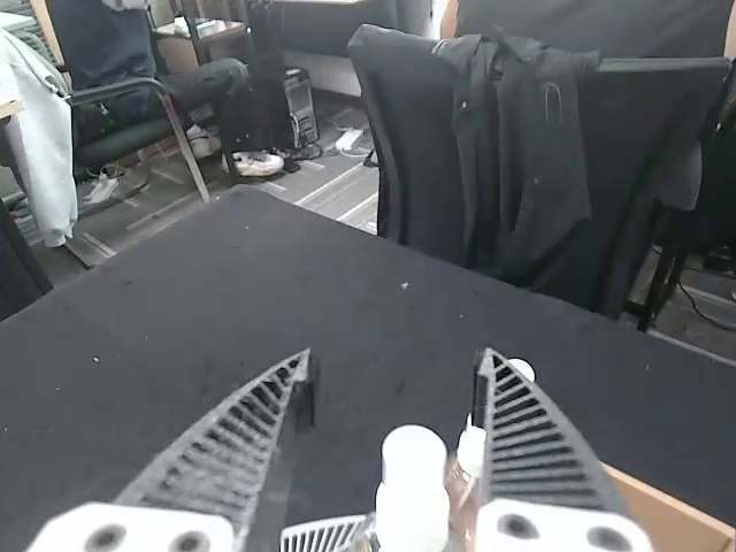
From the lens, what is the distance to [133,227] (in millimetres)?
1888

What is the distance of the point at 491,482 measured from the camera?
0.276ft

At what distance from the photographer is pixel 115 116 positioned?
5.545 feet

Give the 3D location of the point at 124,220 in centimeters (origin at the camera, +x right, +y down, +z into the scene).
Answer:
(-87.3, -18.1, 193.2)

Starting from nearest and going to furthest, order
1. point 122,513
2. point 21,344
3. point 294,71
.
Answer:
1. point 122,513
2. point 21,344
3. point 294,71

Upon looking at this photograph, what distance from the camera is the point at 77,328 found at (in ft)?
1.782

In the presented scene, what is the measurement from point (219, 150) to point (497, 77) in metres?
1.784

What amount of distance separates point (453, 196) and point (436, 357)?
1.217 ft

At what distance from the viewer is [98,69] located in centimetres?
166.9

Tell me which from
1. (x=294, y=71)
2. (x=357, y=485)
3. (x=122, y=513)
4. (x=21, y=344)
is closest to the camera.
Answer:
(x=122, y=513)

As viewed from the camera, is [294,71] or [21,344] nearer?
[21,344]

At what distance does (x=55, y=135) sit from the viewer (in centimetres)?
151.4

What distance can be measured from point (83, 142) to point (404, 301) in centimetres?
152.8

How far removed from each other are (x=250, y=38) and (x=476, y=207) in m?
1.635

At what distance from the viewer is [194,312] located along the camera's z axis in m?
0.543

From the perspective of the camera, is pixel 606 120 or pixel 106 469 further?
pixel 606 120

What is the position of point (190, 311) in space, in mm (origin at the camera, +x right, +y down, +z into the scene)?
(-178, 44, 546)

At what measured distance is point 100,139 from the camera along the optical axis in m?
1.688

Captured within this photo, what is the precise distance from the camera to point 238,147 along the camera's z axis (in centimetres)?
215.9

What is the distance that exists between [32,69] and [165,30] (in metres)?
0.623

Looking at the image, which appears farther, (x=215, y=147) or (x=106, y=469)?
(x=215, y=147)

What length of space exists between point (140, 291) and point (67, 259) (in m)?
1.418

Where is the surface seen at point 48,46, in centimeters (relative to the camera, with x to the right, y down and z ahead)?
(-109.6, -78.3, 183.1)
